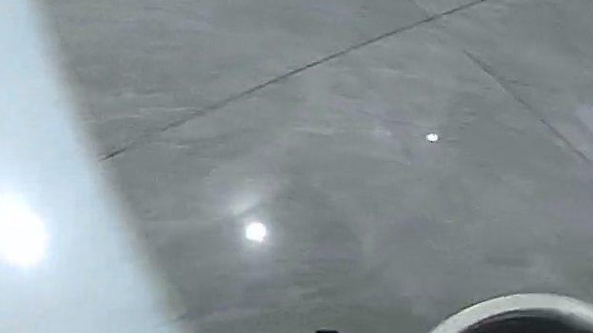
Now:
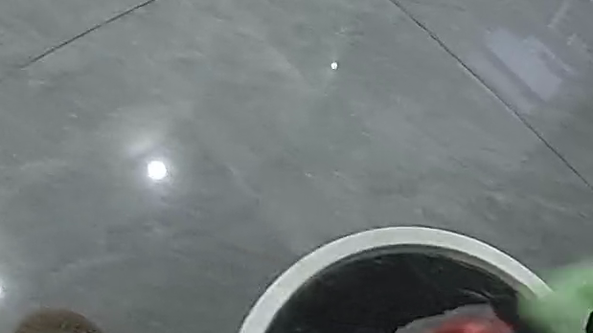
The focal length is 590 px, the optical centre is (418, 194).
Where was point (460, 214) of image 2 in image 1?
[566, 284]
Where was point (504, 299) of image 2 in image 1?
out of view
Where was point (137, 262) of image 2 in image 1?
[271, 316]
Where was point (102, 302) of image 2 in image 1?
out of view
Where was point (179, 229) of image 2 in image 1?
[311, 288]
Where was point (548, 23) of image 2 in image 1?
out of view
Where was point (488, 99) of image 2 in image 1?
[589, 177]
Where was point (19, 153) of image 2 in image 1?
[158, 210]
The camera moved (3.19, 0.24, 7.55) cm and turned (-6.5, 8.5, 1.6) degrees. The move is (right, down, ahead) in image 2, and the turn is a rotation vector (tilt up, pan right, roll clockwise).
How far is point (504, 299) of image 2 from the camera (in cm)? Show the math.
Match in image 1: out of view, so can't triangulate
Depth by eye ≈ 41.4 cm
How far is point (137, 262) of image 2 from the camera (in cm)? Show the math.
Match in image 1: (271, 316)
Lens distortion: too large to triangulate
Depth by eye ≈ 57.8 cm
